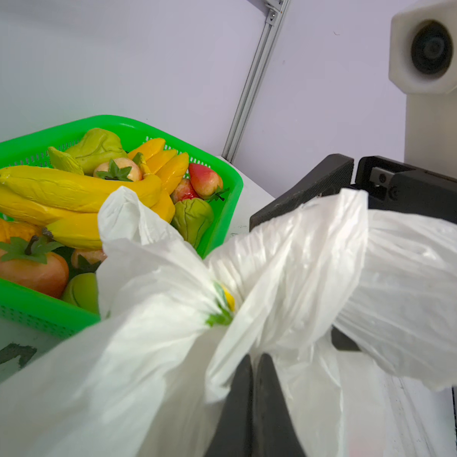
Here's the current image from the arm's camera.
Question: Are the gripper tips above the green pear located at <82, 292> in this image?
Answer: No.

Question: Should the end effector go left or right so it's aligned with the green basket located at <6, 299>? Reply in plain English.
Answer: With the gripper as reference, the green basket sits to the left.

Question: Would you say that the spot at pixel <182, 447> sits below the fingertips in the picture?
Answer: Yes.

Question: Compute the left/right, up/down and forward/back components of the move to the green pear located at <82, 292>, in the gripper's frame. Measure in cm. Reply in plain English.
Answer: Measured from the fingertips in the end effector's frame, the green pear located at <82, 292> lies 15.6 centimeters left, 6.8 centimeters down and 12.3 centimeters forward.

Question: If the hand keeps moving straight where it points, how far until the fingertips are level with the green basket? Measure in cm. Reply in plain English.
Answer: Only counting the approach direction, the green basket is forward of the fingertip plane by 7.8 centimeters.

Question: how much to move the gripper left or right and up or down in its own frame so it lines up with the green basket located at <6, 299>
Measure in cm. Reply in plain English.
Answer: The sideways and vertical offset from the gripper's axis to the green basket located at <6, 299> is 17.2 centimeters left and 3.5 centimeters down.

